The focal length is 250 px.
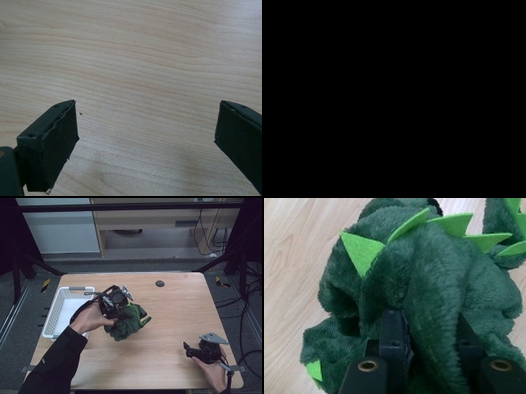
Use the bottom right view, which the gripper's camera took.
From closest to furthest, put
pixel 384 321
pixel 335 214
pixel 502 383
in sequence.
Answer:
pixel 502 383 → pixel 384 321 → pixel 335 214

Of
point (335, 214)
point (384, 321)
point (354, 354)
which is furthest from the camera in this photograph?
point (335, 214)

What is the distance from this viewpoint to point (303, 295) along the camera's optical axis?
314 mm

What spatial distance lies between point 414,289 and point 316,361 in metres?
0.085

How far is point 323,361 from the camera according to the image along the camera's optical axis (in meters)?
0.136

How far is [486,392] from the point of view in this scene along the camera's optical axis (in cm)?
6.4

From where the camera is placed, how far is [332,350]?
0.133 metres

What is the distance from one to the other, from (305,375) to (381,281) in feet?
0.812

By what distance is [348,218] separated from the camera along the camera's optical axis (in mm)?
325

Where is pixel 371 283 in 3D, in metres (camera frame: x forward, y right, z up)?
(0.095, -0.009, 0.004)

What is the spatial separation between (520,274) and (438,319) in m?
0.244

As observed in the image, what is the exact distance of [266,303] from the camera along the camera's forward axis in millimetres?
318

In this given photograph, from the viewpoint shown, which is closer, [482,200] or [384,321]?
[384,321]

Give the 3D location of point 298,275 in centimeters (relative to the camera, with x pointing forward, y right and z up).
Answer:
(31.9, -12.3, 2.5)

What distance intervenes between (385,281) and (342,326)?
58 mm

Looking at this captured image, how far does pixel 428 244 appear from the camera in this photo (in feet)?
0.282

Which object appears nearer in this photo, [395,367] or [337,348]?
[395,367]

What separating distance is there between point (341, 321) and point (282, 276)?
0.220m

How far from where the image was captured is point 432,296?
80mm

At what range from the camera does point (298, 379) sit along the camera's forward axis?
29.4 cm

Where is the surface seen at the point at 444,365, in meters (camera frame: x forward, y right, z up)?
(0.073, 0.015, -0.021)

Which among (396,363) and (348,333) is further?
(348,333)
